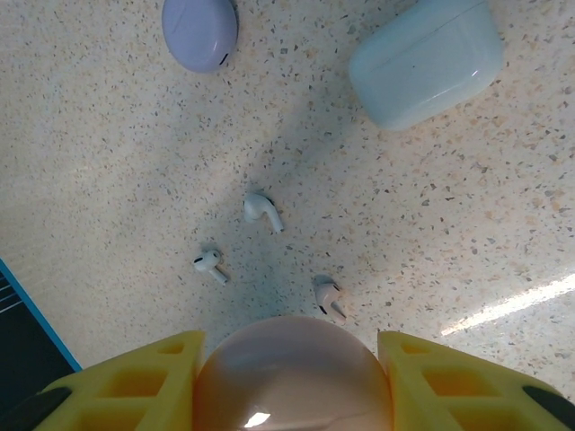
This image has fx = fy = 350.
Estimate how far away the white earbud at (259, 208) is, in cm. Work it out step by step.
Real span ≈ 2.5 cm
Edge pixels: (243, 203), (279, 216)
Span in the image = √((279 − 243)² + (216 − 203)²) = 38 px
Distance = focal length × real span ÷ span in the image = 350 × 2.5 ÷ 38 = 23.0 cm
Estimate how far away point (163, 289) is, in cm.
35.0
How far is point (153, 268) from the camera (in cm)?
34.7
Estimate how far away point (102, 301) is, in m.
0.436
